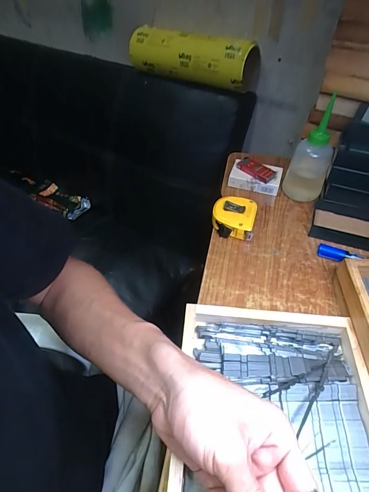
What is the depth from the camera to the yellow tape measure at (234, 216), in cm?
47.0
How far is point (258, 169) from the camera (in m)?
0.512
